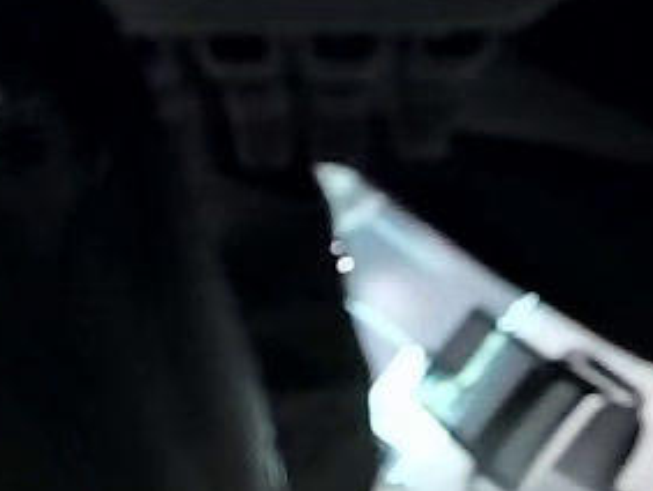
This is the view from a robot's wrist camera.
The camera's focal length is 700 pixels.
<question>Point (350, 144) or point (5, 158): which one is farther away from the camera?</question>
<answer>point (350, 144)</answer>
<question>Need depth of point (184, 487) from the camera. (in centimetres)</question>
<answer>7.6 cm</answer>
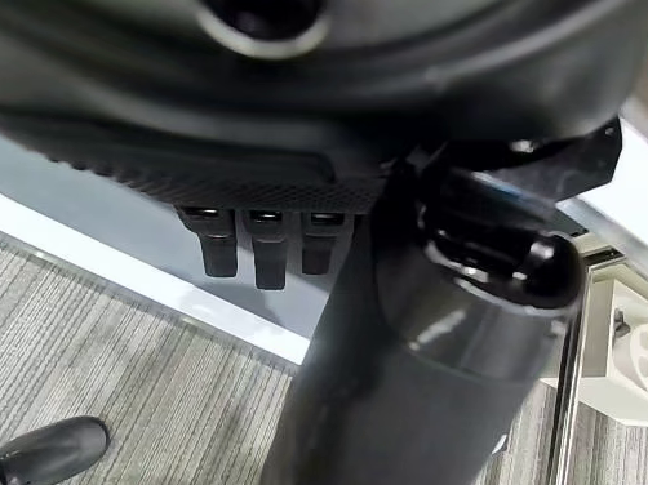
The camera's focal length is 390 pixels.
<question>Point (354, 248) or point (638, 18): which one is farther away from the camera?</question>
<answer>point (354, 248)</answer>
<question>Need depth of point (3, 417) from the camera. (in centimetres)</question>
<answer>46.8 cm</answer>
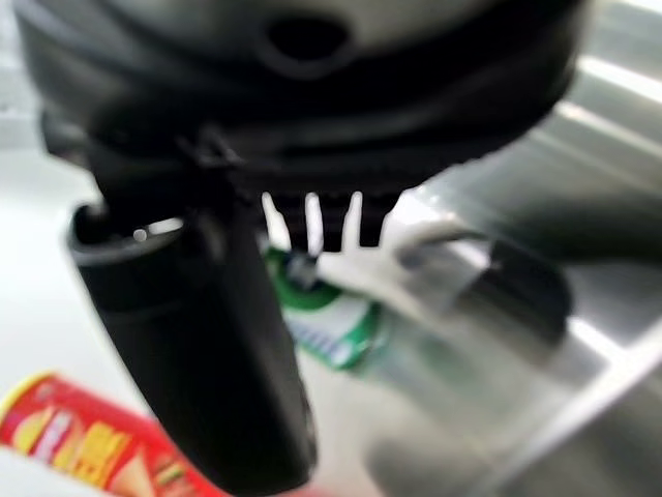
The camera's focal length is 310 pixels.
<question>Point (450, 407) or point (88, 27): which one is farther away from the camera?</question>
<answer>point (450, 407)</answer>
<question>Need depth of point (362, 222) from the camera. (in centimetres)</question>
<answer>14.0 cm</answer>
